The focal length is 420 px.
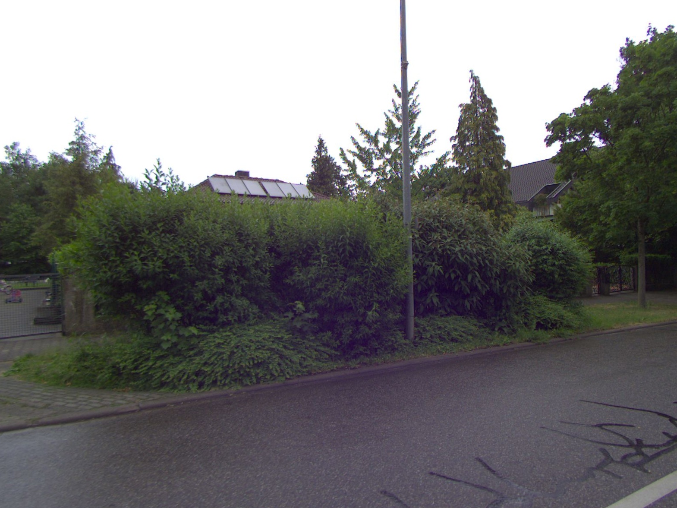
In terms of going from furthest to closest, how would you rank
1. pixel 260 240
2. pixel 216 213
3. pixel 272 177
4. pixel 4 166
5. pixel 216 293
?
1. pixel 4 166
2. pixel 272 177
3. pixel 260 240
4. pixel 216 213
5. pixel 216 293

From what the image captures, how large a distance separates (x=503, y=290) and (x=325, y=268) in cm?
449

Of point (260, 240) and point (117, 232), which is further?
point (260, 240)

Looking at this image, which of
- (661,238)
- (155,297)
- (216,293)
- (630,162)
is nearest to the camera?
(155,297)

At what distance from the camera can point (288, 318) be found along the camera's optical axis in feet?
22.5

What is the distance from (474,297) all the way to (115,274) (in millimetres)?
7092

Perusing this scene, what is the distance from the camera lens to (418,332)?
26.1ft

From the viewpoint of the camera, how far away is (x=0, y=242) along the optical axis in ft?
133

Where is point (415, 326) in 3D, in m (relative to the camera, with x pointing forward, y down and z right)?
(8.04, 1.31, 1.46)

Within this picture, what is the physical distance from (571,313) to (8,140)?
62824mm

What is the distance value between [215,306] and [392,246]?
3.12 metres

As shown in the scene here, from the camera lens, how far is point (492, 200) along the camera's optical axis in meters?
23.3

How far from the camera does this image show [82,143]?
29.8 metres

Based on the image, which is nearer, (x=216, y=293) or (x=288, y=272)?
(x=216, y=293)

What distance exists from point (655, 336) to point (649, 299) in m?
9.52

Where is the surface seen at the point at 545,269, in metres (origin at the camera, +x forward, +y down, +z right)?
(10.32, 0.37, 4.99)

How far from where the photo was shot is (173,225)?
6166mm

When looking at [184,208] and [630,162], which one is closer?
[184,208]

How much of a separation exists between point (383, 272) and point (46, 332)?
6886 mm

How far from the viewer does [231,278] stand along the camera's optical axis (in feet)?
20.7

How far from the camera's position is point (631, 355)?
7157mm

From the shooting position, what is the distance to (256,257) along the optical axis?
6796 millimetres

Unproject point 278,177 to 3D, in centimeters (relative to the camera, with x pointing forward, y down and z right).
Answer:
(3329, -574, -476)
